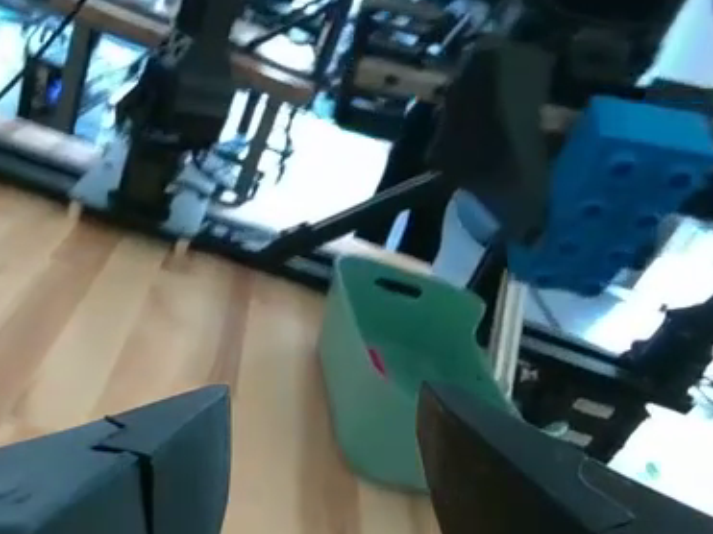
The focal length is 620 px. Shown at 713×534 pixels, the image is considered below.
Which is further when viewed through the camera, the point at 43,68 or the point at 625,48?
the point at 43,68

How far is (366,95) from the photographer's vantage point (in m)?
0.27

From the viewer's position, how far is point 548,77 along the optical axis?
24.4 cm

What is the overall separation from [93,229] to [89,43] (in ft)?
4.42

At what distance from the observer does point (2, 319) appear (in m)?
0.40

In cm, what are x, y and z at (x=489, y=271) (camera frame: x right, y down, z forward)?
(13.0, 0.6, 65.1)

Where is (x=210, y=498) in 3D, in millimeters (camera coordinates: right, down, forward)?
(-20, 32, 82)

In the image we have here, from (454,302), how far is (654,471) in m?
2.36

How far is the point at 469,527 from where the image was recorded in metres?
0.09

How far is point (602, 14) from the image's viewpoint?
0.26 meters

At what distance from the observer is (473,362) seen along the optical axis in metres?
0.55

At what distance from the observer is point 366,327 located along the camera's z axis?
1.895 ft

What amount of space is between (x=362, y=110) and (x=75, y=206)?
0.39 meters

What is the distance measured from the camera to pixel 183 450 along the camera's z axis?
0.07m

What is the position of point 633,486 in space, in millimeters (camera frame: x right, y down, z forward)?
(30, 24, 71)

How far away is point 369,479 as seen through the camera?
42.2 centimetres

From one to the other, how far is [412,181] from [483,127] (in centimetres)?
38.0

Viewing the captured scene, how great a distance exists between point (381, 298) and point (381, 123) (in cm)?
30.9

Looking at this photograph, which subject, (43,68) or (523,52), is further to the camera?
(43,68)

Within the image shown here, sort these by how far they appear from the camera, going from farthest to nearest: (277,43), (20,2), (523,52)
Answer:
1. (20,2)
2. (277,43)
3. (523,52)

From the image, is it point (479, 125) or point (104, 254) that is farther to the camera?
point (104, 254)

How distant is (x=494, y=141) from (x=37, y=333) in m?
0.33

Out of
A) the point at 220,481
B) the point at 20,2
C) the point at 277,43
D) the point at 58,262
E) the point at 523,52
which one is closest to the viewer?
the point at 220,481
